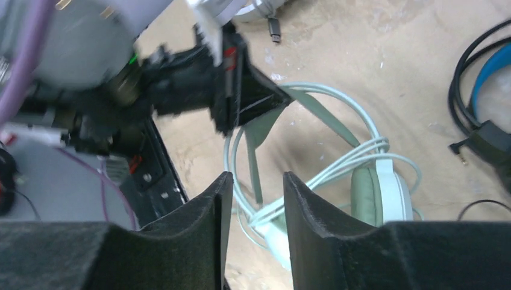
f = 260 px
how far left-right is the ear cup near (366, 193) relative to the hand Right: 9.8 centimeters
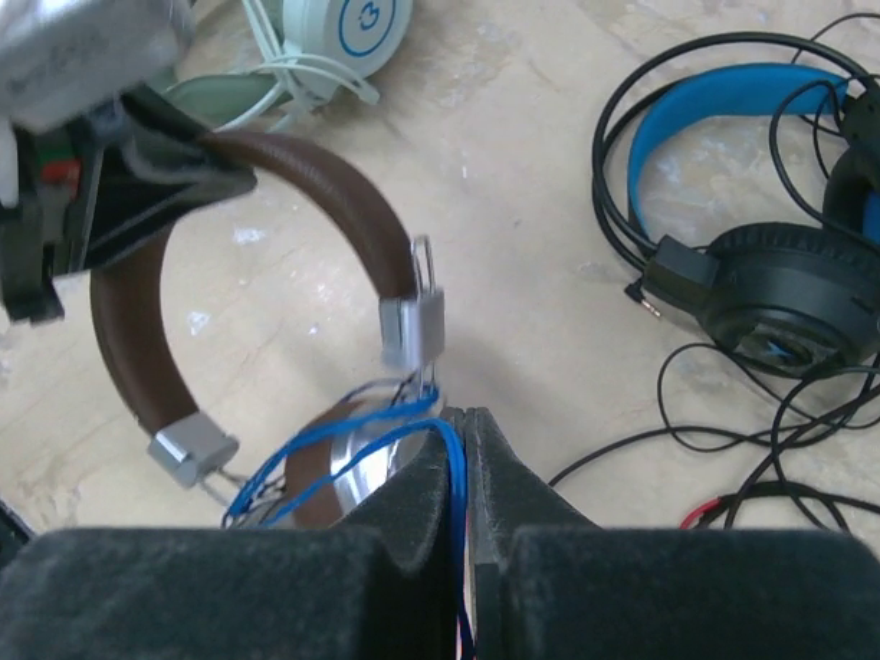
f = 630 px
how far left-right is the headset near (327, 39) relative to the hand Left: 8.8 centimeters
